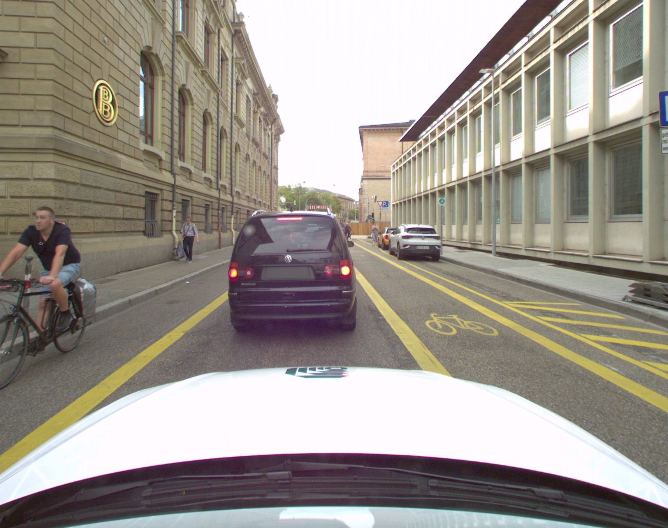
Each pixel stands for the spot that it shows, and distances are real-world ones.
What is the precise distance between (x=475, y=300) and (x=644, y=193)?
6012 millimetres

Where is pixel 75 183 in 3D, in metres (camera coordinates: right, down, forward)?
(-6.23, -1.89, 8.54)

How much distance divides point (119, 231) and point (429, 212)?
2328 cm

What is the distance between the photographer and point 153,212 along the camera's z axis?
1355 cm

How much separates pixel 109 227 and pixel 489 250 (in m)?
17.0

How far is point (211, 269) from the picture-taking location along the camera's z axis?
1332cm

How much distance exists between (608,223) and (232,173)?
20.8 meters

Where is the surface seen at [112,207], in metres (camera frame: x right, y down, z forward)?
(-6.30, -1.58, 10.18)

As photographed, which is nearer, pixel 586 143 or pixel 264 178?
pixel 586 143

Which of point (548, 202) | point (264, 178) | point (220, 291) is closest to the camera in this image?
point (220, 291)

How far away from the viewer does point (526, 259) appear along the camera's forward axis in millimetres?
15797

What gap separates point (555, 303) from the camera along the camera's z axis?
26.5 feet

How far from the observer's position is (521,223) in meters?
16.8

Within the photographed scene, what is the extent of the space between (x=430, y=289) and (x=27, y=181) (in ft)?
31.1

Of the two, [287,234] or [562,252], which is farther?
[562,252]

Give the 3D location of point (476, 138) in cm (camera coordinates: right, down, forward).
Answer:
(790, -697, 2106)

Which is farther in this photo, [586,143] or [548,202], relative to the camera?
[548,202]

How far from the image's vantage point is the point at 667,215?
32.6 ft

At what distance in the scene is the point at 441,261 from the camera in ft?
56.4

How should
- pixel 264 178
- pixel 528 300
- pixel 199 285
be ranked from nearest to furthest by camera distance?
pixel 528 300, pixel 199 285, pixel 264 178

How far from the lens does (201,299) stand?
26.5 feet

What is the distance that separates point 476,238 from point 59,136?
19.7m

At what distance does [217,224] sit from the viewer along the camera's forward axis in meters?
21.4
